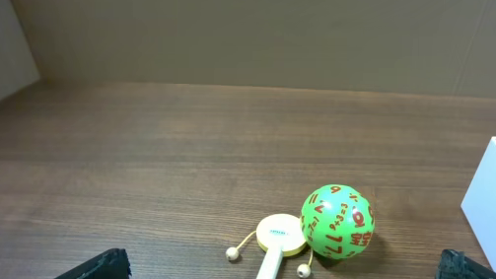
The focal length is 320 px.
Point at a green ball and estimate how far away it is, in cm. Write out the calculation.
Position in the image: (337, 215)
Opposite edges: (337, 184), (337, 258)
Size in the image = 258 - 184 = 74 px
Real size: about 6.2 cm
Distance from the camera = focal length * real size / size in the image = 320 * 6.2 / 74 = 26.8 cm
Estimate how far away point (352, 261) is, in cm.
29.6
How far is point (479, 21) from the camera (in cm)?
53.0
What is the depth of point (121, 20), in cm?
57.8
